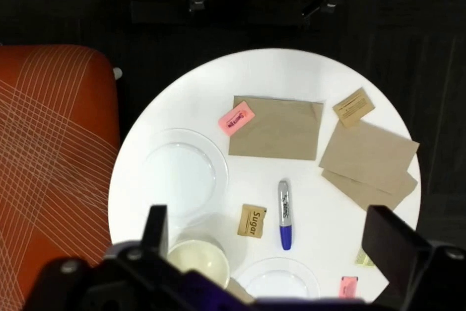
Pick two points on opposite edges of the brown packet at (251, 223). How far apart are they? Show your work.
Real size ≈ 6.3 cm
Endpoints: (249, 236), (254, 205)
Size in the image = sqrt((254 - 249)^2 + (236 - 205)^2) = 31 px
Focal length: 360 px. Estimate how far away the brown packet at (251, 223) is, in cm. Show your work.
Distance from the camera = focal length * real size / size in the image = 360 * 6.3 / 31 = 73.2 cm
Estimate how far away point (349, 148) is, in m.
0.672
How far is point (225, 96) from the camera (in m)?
0.635
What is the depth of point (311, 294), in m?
0.744
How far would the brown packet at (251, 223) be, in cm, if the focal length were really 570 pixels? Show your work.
Distance from the camera = focal length * real size / size in the image = 570 * 6.3 / 31 = 115.8 cm
